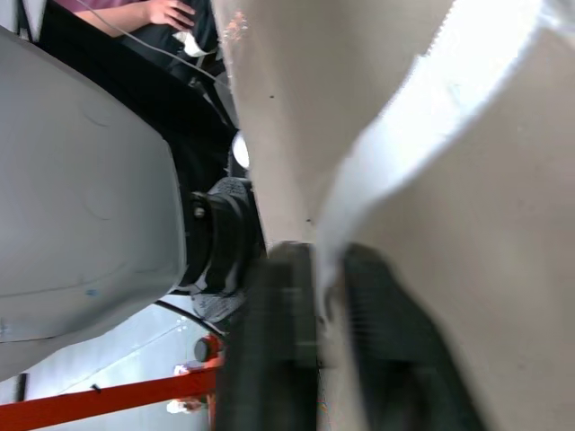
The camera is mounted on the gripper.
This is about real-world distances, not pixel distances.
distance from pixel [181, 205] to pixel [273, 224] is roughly 92 millimetres
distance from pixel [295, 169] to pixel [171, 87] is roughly 788 millimetres
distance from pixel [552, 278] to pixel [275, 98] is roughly 143 millimetres
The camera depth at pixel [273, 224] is 164 millimetres.
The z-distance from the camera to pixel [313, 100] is 163 millimetres.
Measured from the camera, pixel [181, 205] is 230 millimetres away.
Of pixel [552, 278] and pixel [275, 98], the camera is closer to pixel [552, 278].
